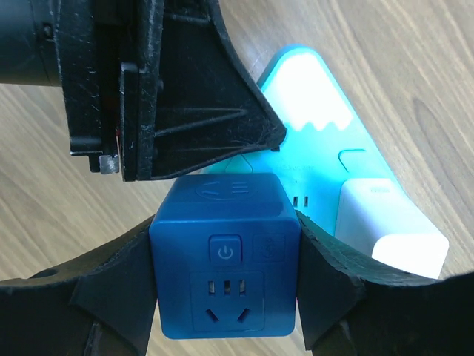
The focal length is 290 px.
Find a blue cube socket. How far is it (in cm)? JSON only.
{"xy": [226, 230], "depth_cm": 11.0}
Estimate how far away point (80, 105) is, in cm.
9.1
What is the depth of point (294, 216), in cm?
11.3
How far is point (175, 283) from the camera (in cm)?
11.5
